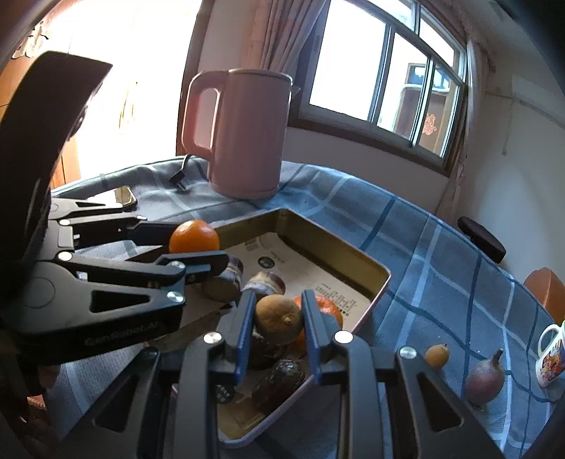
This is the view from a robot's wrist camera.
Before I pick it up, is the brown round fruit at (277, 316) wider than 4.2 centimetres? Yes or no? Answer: No
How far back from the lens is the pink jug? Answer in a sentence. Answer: Along the camera's viewing axis, the pink jug is 33.5 centimetres out.
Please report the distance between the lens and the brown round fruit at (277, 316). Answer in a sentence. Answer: Along the camera's viewing axis, the brown round fruit at (277, 316) is 9.9 centimetres out.
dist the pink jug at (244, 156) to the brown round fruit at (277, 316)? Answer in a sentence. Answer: Going straight from the pink jug at (244, 156) to the brown round fruit at (277, 316) covers 29.8 centimetres.
